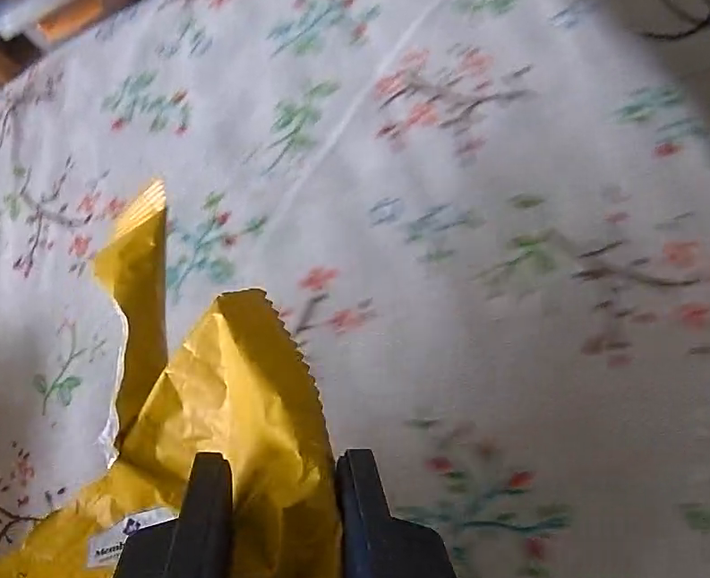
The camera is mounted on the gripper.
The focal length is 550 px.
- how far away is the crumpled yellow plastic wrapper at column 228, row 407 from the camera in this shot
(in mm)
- About 108 mm.
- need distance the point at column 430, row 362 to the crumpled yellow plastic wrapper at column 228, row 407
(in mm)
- About 83 mm.
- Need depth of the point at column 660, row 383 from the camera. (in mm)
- About 160 mm.
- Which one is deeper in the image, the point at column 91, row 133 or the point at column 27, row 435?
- The point at column 91, row 133.
